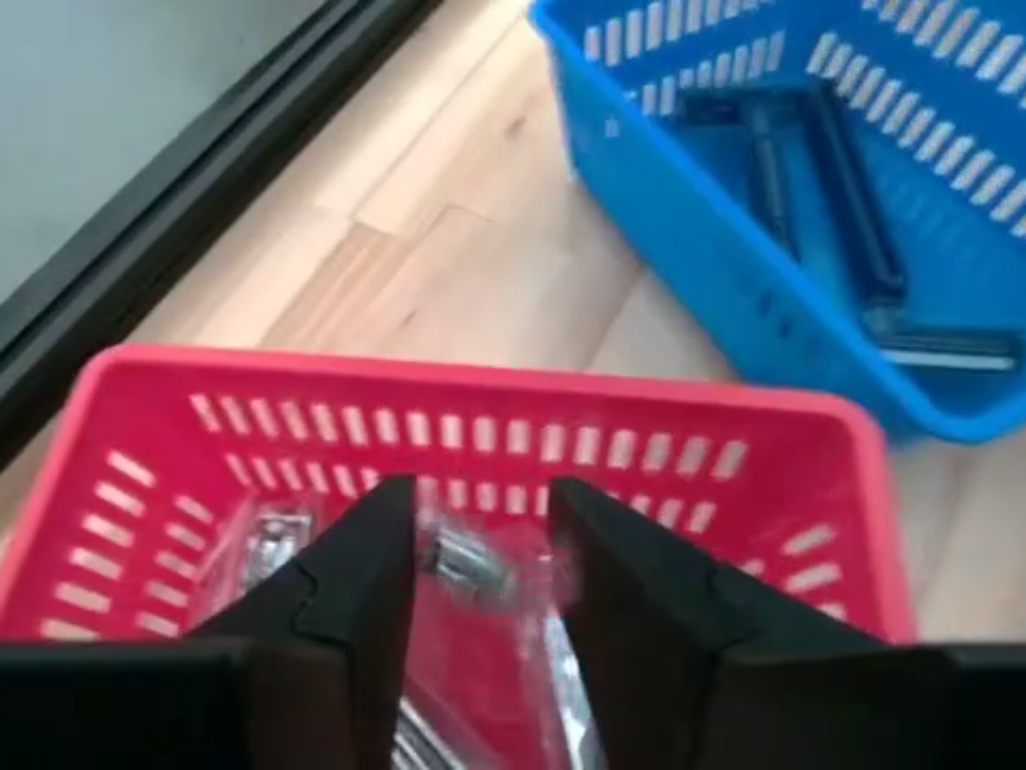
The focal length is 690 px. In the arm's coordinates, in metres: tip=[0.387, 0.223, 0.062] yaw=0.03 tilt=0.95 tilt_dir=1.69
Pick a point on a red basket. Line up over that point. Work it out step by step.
Red basket: pixel (460, 390)
Spot straight below the gripper: (499, 621)
Error right in the picture ≈ -0.004 m
Error up in the picture ≈ 0.029 m
Picture right, in the arm's axes = (cos(yaw), sin(yaw)) = (cos(0.03), sin(0.03)) = (1.000, 0.030)
Picture up, in the arm's axes = (-sin(yaw), cos(yaw)) = (-0.030, 1.000)
Move = error right × picture right + error up × picture up = -0.004 × (1.000, 0.030) + 0.029 × (-0.030, 1.000) = (-0.005, 0.029) m
Goal = tip + move = (0.387, 0.223) + (-0.005, 0.029) = (0.382, 0.252) m
Length of the move = √((-0.005)² + 0.029²) = 0.029 m
Lined up already (within 0.02 m)? 0.029 ≥ 0.02, so no
